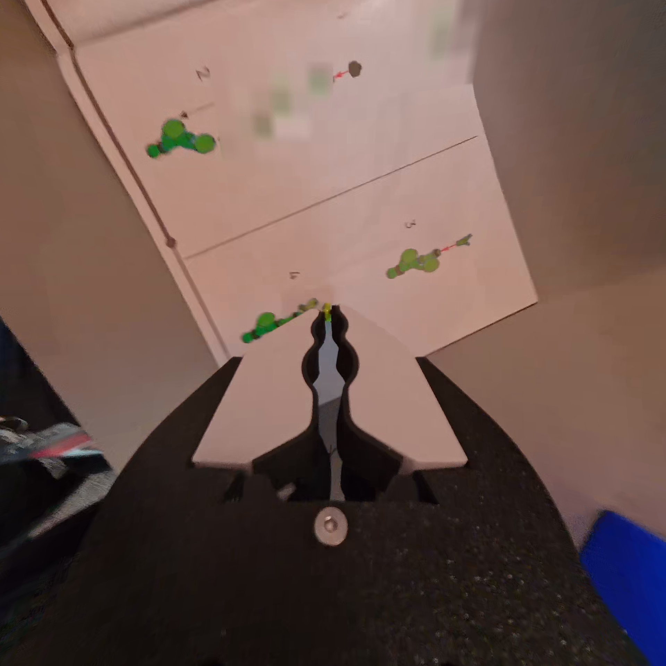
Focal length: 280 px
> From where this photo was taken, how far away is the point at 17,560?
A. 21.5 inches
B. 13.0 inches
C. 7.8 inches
C. 7.8 inches
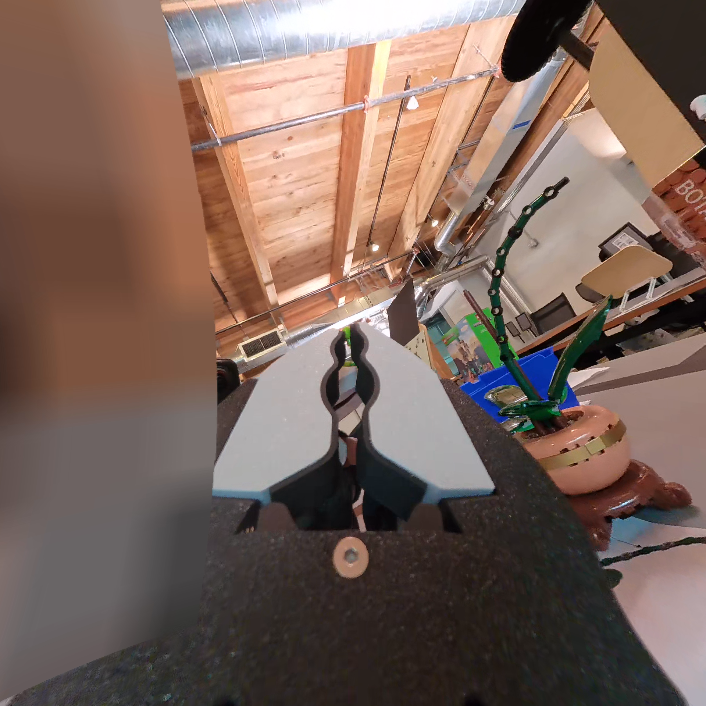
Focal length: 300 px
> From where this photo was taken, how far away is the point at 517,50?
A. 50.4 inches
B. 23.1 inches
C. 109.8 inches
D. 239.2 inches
A. 50.4 inches
